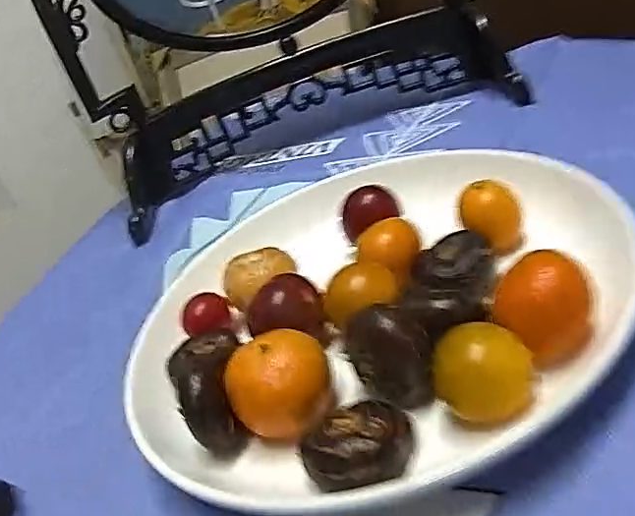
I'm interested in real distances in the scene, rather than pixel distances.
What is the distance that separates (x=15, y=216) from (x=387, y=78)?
111.2 cm

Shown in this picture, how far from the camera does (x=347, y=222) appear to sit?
0.346 m

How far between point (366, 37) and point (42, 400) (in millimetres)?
421

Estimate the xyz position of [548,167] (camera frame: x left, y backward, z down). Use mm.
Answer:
(-122, -314, -54)

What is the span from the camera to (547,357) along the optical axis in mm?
220

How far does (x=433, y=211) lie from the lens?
358mm

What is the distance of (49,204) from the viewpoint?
143.4cm

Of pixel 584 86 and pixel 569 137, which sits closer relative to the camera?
pixel 569 137

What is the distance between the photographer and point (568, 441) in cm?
20.3

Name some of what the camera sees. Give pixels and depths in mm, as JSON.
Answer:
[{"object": "dark fruit", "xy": [357, 443], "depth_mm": 202}, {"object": "white plate", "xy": [609, 217], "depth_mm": 261}, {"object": "small red tomato", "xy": [207, 311], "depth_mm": 314}]

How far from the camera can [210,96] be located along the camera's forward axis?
580 mm

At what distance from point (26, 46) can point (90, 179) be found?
411 millimetres

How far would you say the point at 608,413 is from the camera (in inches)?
8.11

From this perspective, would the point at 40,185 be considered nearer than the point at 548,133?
No

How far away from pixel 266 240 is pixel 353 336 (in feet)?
0.520

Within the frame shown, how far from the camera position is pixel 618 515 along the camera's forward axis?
0.169 m

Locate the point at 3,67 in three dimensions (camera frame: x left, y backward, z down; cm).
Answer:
(78.1, -131.6, -51.6)

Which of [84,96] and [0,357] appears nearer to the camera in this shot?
[0,357]
